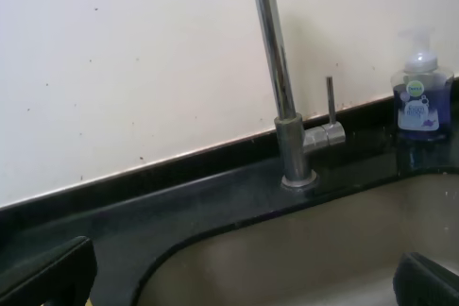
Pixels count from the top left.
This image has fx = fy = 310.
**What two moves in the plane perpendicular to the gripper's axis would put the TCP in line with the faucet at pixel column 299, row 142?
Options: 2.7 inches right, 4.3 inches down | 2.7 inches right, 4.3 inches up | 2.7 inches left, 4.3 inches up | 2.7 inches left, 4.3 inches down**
2.7 inches right, 4.3 inches down

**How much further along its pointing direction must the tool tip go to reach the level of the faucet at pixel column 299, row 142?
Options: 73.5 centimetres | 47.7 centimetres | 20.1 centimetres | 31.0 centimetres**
31.0 centimetres

